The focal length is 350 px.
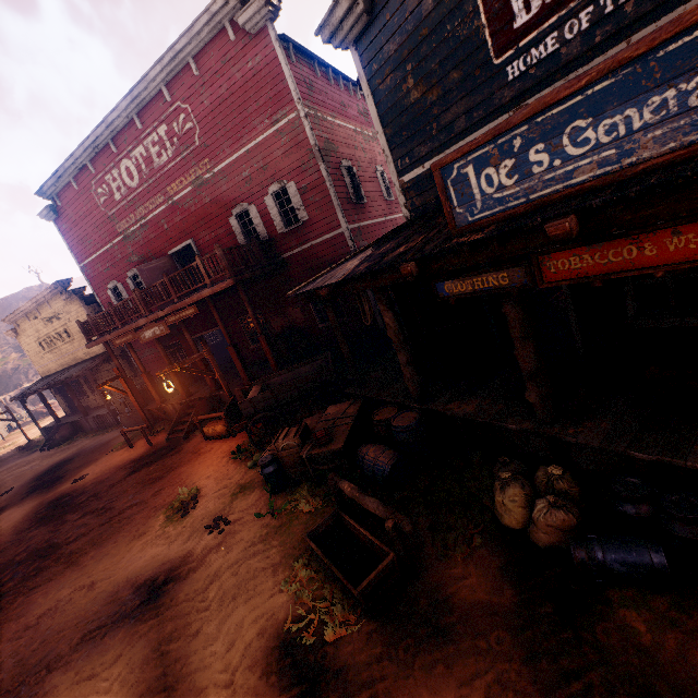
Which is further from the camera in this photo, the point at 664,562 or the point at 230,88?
the point at 230,88

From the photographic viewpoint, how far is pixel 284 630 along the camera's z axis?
440 centimetres

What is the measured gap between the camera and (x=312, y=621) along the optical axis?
14.9 feet

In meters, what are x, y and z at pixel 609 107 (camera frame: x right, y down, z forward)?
(2.04, -1.89, 2.73)

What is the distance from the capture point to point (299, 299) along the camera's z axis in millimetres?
14500

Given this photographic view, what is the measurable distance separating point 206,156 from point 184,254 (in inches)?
243

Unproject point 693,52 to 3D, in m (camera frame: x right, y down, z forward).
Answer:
(2.27, -1.95, 2.30)

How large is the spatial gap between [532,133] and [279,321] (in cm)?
1303

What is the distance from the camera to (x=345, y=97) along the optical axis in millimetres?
15109

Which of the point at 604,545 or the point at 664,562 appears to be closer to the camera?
the point at 664,562

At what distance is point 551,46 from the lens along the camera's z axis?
4375mm

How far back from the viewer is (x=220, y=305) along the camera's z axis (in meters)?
16.4

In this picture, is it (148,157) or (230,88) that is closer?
(230,88)

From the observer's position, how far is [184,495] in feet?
29.4

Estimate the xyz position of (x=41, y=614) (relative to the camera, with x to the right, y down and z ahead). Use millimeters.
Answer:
(-5986, 5178, 6805)

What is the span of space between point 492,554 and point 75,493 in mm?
14376

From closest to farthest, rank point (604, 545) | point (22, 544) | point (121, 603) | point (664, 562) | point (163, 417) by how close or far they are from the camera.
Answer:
1. point (664, 562)
2. point (604, 545)
3. point (121, 603)
4. point (22, 544)
5. point (163, 417)

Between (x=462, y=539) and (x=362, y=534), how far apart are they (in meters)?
1.38

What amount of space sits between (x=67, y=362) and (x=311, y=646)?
2735 cm

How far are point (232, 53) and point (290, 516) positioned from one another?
14375 mm

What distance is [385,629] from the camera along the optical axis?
409cm

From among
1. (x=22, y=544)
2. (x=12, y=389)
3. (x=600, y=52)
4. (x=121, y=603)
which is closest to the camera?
(x=600, y=52)

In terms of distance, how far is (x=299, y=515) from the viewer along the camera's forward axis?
6633 mm
